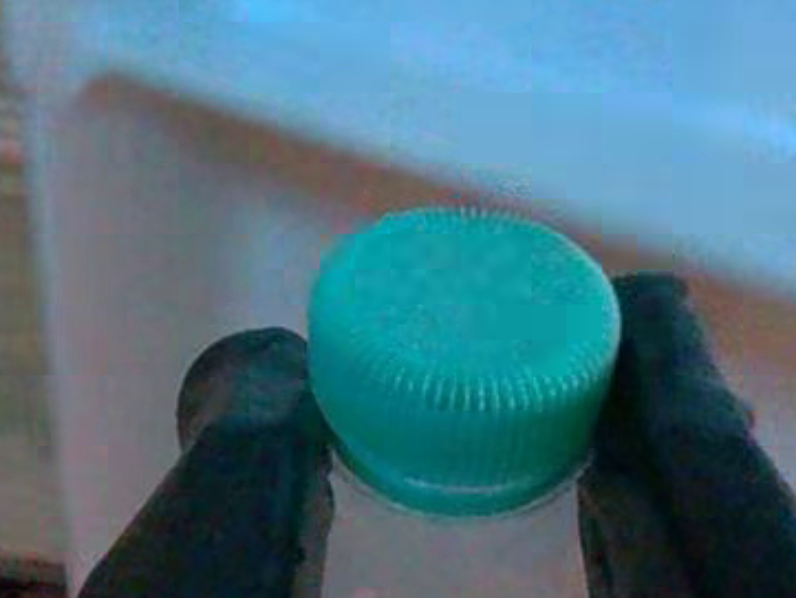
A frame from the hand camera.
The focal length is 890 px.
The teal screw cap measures 3 centimeters across.
